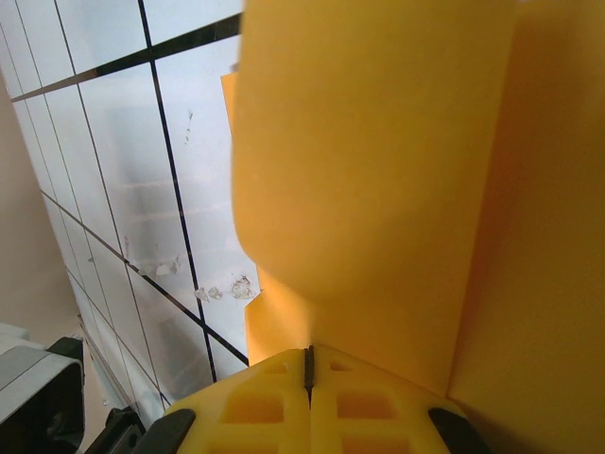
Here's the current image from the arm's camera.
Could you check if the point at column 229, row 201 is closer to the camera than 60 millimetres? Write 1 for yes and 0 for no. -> 0
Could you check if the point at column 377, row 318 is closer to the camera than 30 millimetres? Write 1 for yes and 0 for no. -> 0
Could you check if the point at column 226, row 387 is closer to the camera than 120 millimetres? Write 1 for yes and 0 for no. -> 1
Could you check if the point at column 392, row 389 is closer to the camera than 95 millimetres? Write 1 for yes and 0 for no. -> 1
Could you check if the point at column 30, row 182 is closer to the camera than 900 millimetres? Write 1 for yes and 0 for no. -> 1
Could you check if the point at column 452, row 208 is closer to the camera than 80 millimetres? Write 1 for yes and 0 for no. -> 1
